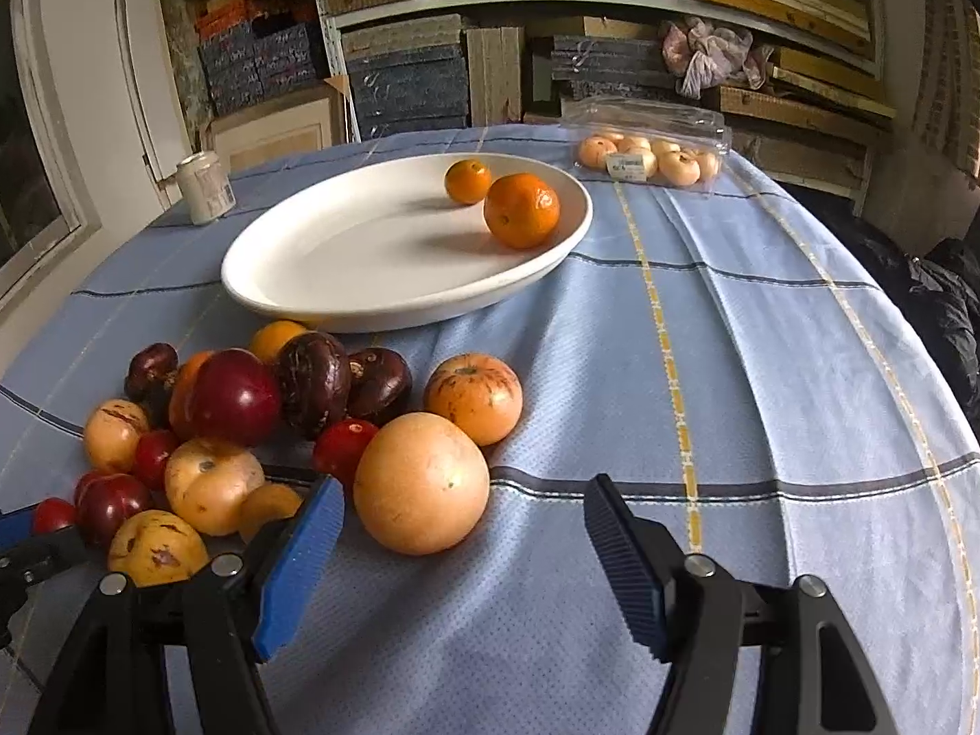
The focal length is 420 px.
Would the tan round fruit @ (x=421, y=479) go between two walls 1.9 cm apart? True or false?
false
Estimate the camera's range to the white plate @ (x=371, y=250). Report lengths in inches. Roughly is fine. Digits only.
12
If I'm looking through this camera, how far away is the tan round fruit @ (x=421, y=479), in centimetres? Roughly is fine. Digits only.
13
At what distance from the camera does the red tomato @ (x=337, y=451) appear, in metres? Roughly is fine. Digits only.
0.15
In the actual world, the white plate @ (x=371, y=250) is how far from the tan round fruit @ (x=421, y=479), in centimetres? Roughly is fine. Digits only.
21
